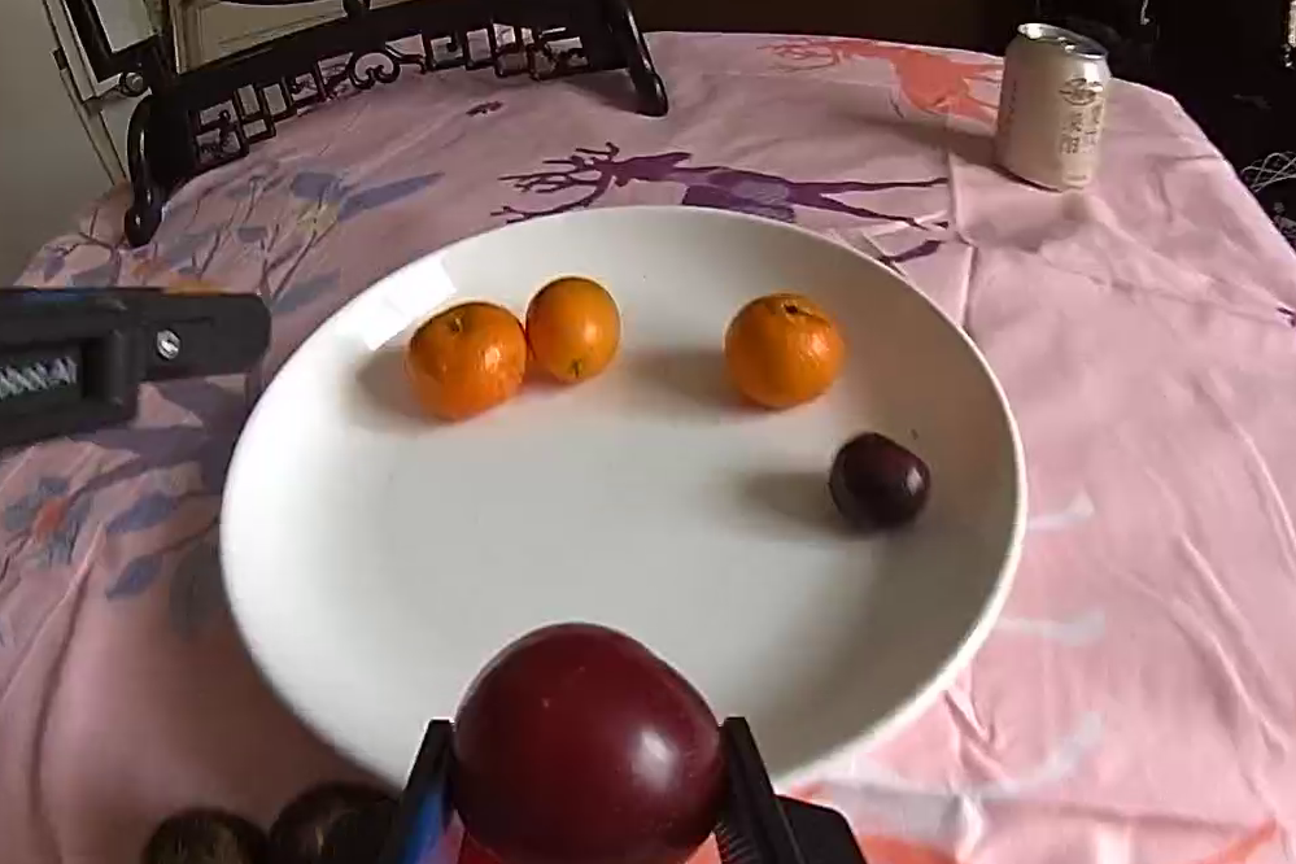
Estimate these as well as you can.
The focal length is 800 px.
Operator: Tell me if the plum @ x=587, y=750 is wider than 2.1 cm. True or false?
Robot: True
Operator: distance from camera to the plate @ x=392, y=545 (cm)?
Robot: ~25.9 cm
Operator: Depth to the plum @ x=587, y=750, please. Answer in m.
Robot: ~0.096 m
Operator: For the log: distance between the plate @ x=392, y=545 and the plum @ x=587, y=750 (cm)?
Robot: ~17.8 cm
